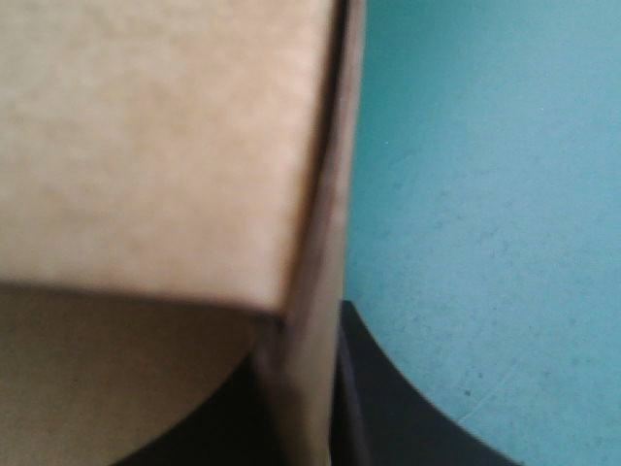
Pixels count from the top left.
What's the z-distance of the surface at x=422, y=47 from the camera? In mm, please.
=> Around 287 mm.
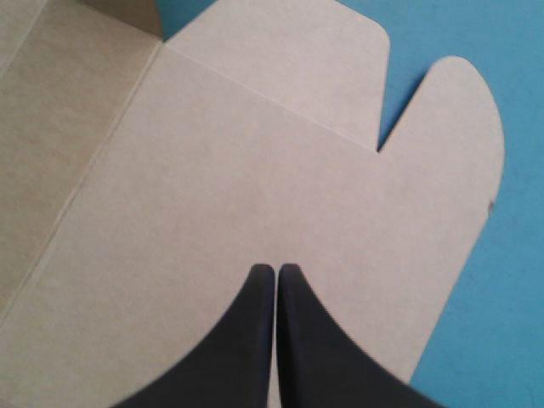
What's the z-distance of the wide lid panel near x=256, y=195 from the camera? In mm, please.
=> Around 324 mm.
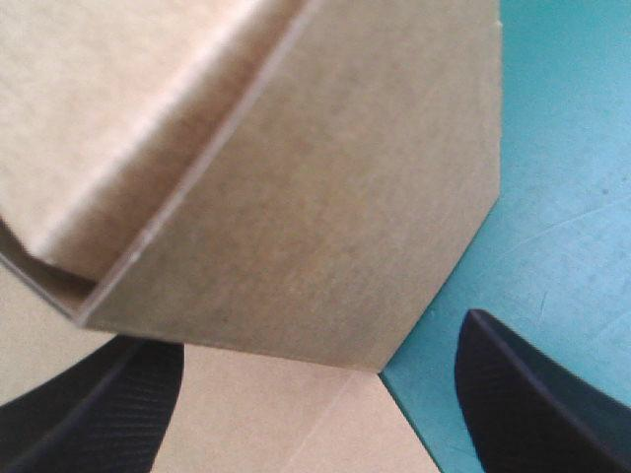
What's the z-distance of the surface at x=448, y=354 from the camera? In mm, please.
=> Around 224 mm.
